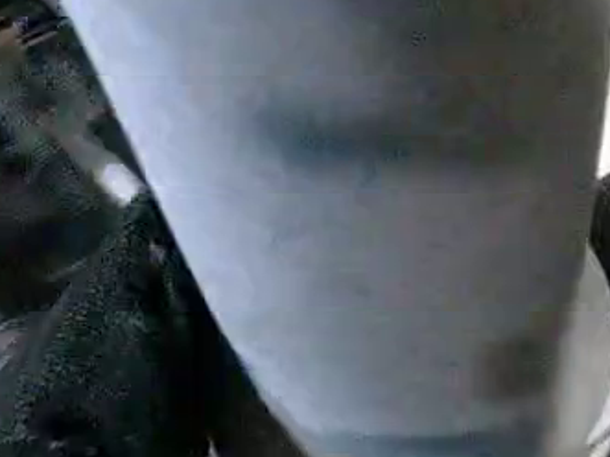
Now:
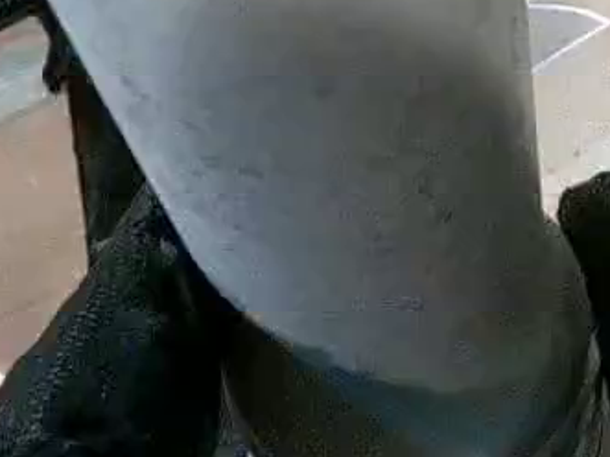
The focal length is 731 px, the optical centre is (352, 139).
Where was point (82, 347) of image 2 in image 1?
on the gripper
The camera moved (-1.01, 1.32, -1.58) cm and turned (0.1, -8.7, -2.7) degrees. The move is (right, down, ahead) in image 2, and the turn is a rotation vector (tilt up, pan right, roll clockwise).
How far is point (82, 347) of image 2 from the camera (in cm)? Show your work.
In image 1: it moves with the camera, so can't triangulate
Depth: about 7.0 cm
